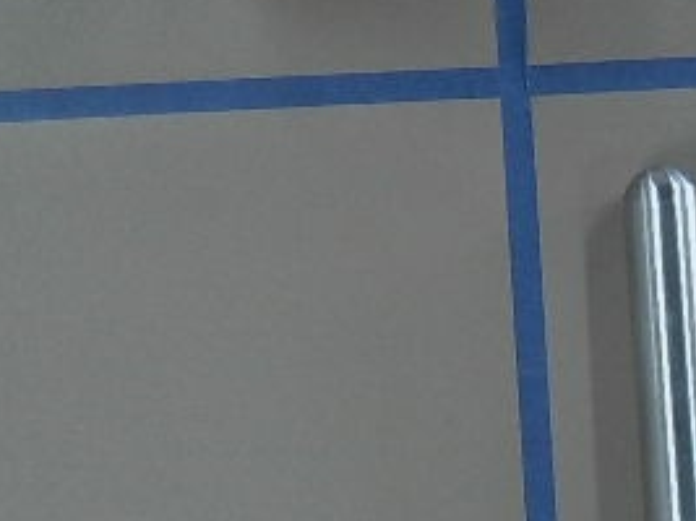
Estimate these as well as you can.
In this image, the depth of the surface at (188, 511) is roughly 389 mm.
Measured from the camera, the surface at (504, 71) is 394 mm away.
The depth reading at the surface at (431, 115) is 395 mm.
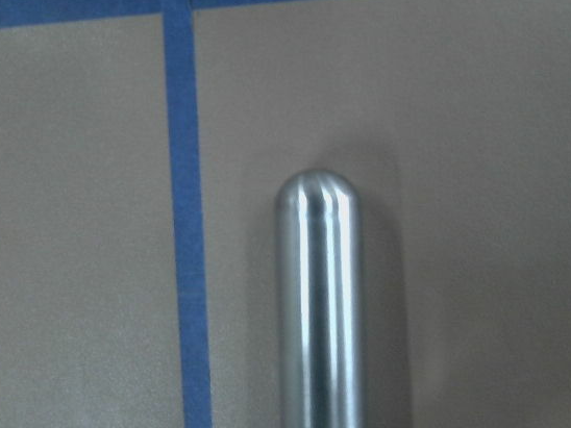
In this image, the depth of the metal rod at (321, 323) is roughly 131 mm.
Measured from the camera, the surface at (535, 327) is 140 mm away.
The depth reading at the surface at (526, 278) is 139 mm.
